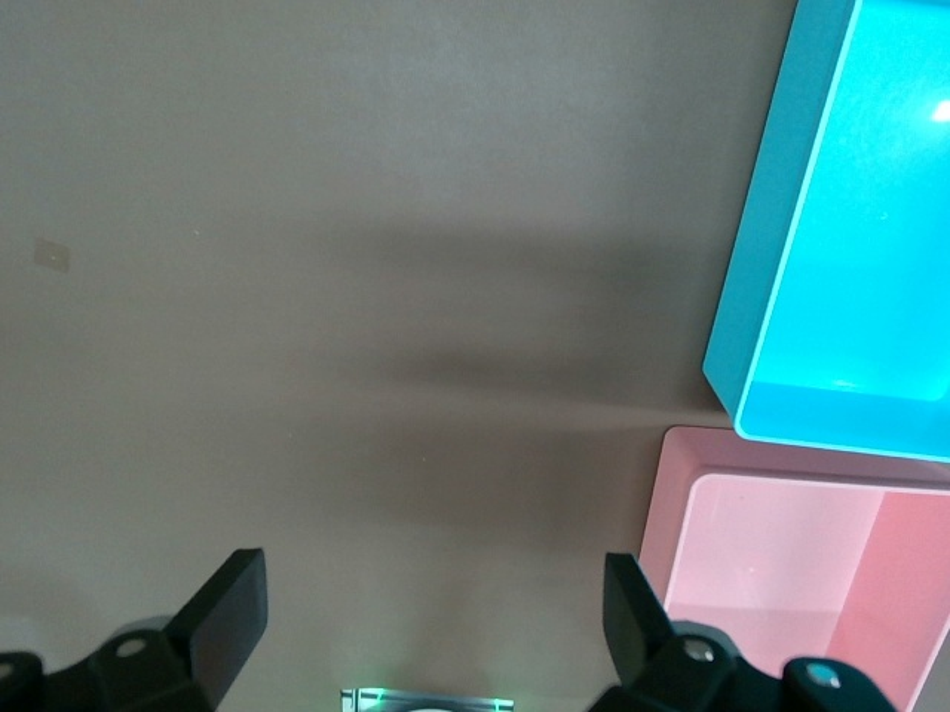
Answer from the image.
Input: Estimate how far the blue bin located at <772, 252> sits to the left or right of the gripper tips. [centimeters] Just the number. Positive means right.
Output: +21.4
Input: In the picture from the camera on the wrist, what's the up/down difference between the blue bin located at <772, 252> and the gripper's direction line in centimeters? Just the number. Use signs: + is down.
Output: -10.5
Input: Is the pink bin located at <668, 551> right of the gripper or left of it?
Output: right
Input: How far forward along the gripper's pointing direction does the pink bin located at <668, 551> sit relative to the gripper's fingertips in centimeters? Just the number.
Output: 29.6
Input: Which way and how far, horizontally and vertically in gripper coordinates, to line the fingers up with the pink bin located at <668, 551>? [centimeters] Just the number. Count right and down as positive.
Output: +17.1, +13.6
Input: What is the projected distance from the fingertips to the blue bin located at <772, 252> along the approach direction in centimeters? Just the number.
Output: 23.9
